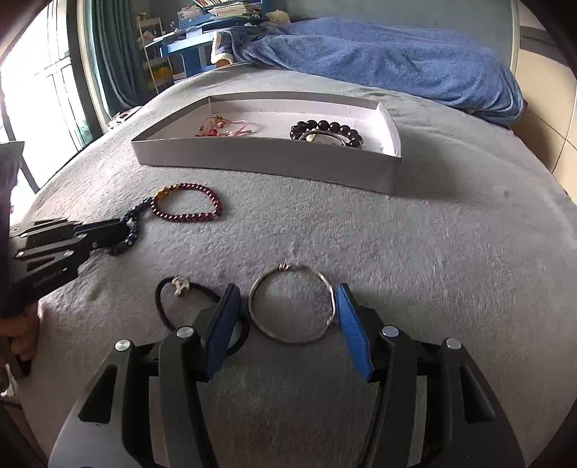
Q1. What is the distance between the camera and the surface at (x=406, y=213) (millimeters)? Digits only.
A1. 158

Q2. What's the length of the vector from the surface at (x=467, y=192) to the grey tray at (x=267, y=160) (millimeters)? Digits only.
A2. 216

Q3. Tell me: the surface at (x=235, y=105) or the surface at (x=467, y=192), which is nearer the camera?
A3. surface at (x=467, y=192)

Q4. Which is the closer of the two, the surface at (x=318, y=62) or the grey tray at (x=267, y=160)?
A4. grey tray at (x=267, y=160)

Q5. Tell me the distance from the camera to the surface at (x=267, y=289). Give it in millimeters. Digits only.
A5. 121

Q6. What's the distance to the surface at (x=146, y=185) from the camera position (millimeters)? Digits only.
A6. 202

